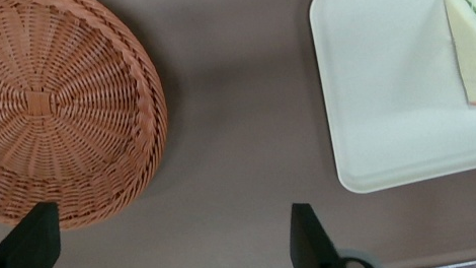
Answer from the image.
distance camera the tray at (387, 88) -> Roughly 453 mm
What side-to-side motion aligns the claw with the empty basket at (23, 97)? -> 195 mm left
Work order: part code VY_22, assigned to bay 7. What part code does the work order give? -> VY_22
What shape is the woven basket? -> The woven basket looks round.
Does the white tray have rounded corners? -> Yes, the white tray's visible corner is rounded.
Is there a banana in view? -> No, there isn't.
